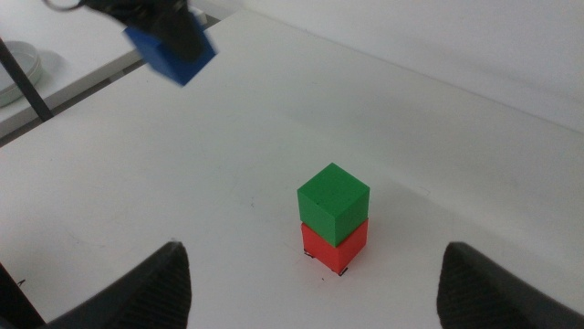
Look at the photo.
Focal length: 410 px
* **hand-frame displacement to the blue block at 179,68:** left 10cm, up 2cm, forward 26cm
* **camera range to the green cube at 333,195:** 39cm
* **the green cube at 333,195 offset from gripper (L/R):** right 3cm
